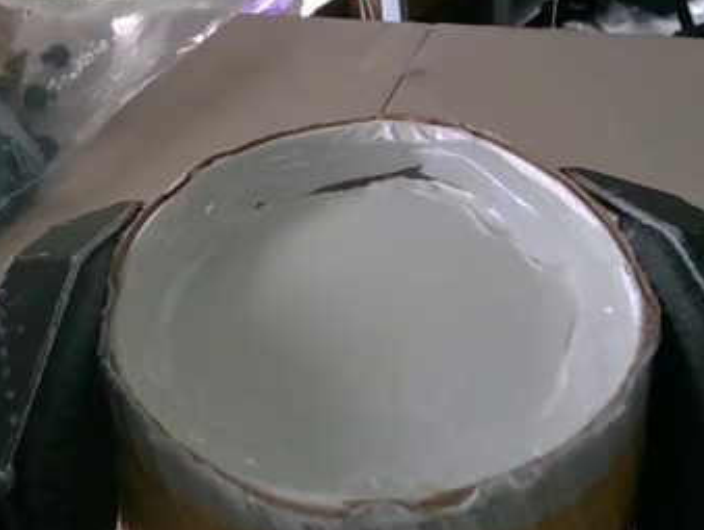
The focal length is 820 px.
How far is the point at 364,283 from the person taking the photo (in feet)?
0.271

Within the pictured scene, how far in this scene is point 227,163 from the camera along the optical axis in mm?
89

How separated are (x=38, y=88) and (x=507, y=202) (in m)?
0.408

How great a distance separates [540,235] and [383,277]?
0.052ft

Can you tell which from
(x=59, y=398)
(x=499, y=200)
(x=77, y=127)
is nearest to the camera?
(x=59, y=398)

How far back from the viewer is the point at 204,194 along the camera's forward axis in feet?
0.285

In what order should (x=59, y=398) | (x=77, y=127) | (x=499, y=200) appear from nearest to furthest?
(x=59, y=398), (x=499, y=200), (x=77, y=127)

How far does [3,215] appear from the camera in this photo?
396 millimetres

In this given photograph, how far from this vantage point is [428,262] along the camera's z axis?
8.4 cm

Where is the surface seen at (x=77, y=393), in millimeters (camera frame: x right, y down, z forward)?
(-23, 11, 68)

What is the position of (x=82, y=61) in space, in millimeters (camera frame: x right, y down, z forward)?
(-158, -119, 459)

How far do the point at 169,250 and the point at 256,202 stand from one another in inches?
0.47

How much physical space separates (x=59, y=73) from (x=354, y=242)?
413 mm

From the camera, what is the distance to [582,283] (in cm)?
7.7

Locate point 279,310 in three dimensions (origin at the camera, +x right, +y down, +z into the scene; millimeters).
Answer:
(-7, 4, 80)

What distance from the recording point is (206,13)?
1.768 ft

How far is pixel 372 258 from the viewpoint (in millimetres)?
85

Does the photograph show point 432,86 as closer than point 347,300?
No

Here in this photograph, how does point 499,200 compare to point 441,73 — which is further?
point 441,73

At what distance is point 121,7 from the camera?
19.59 inches

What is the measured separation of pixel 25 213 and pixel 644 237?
1.264 ft

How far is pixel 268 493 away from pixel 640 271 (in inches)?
1.52
